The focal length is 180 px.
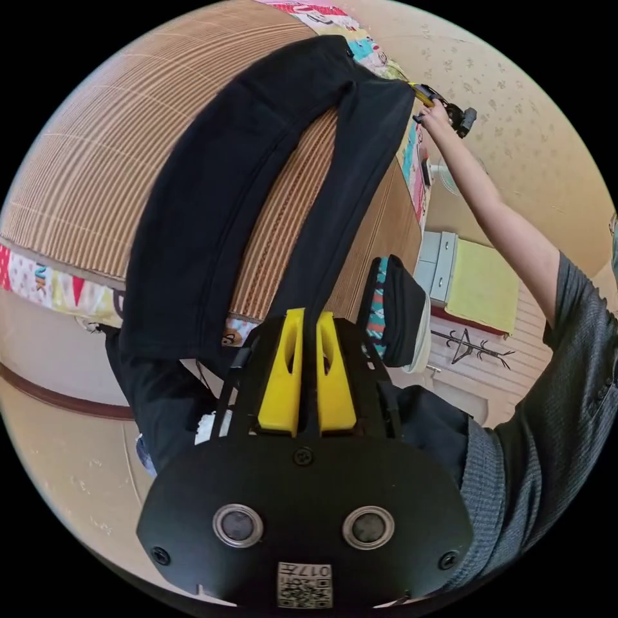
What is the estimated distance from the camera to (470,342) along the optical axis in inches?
67.09

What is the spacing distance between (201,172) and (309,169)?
197 mm

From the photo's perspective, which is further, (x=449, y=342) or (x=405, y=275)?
(x=449, y=342)

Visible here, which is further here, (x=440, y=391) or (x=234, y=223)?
(x=440, y=391)

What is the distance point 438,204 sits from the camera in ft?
4.43

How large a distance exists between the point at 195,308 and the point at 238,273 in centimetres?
8.0

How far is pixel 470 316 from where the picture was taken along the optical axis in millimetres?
1546

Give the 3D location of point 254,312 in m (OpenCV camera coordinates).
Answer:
(-0.093, -0.004, 0.280)

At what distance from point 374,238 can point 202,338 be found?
54.7cm

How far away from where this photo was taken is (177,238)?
162 millimetres

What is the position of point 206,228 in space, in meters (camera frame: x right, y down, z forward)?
(-0.130, -0.106, 0.183)

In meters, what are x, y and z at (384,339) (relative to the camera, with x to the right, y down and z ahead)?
(0.224, 0.076, 0.535)

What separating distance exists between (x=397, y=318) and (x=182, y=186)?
22.85 inches

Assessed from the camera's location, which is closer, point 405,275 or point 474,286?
point 405,275

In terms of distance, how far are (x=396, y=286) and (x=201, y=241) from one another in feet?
1.71

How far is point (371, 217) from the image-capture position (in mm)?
472

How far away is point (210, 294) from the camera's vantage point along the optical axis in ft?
0.68

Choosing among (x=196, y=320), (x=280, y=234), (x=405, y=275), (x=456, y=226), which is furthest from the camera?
(x=456, y=226)

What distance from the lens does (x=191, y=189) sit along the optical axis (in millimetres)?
151

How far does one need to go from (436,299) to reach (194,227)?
6.912ft

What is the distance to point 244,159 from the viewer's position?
17.7 centimetres

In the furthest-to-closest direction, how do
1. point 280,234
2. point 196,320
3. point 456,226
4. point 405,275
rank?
point 456,226 > point 405,275 > point 280,234 > point 196,320

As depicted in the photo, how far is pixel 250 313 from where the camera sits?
27.6 cm
